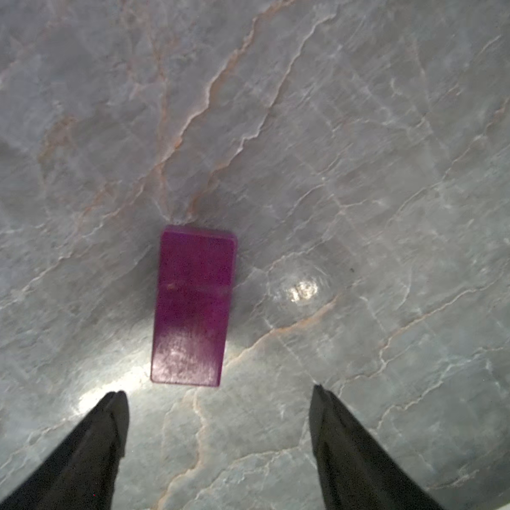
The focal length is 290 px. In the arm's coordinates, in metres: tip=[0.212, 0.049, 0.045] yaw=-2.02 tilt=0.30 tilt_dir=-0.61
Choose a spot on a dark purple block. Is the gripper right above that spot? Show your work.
Dark purple block: pixel (191, 304)
Where the gripper would land: (214, 373)
Offset right in the picture ≈ -0.009 m
Offset up in the picture ≈ 0.028 m
Picture right, in the arm's axes = (cos(yaw), sin(yaw)) = (cos(-2.02), sin(-2.02)) = (-0.434, -0.901)
Picture up, in the arm's axes = (-sin(yaw), cos(yaw)) = (0.901, -0.434)
Move = offset right × picture right + offset up × picture up = -0.009 × (-0.434, -0.901) + 0.028 × (0.901, -0.434) = (0.029, -0.004) m
Goal = tip + move = (0.212, 0.049) + (0.029, -0.004) = (0.241, 0.045) m
Distance to move = √(0.029² + (-0.004)²) = 0.029 m
Lined up (within 0.02 m)? 0.029 ≥ 0.02, so no
